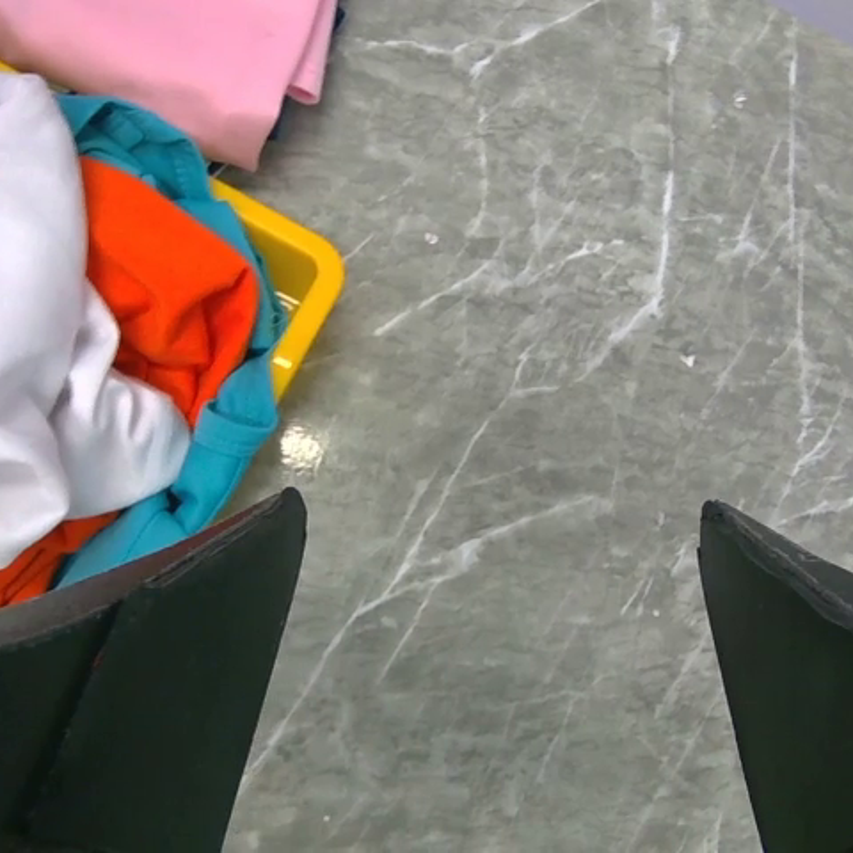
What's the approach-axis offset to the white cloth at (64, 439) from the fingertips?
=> 2.9 inches
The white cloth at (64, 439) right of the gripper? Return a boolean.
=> false
